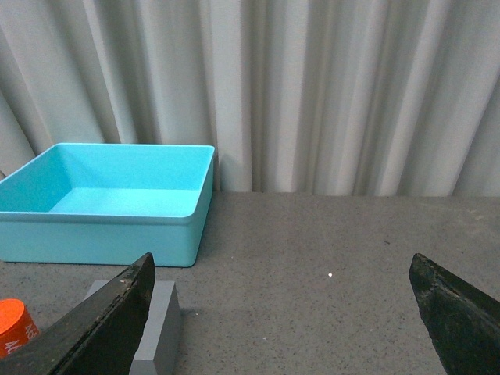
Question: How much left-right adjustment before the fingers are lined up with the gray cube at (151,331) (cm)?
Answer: Left 10.0 centimetres

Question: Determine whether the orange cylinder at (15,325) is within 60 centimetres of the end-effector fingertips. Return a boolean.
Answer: True

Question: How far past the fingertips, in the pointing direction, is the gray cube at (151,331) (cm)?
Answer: 10.8 centimetres

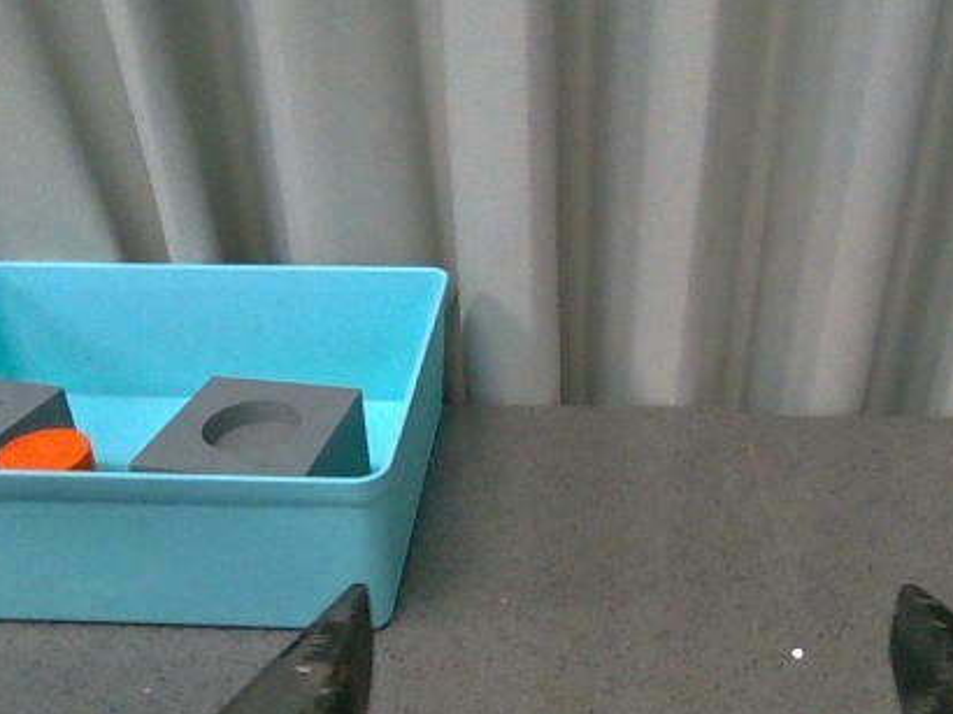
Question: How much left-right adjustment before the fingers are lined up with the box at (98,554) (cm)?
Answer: Left 21.9 centimetres

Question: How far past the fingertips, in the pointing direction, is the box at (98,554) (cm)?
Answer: 26.7 centimetres

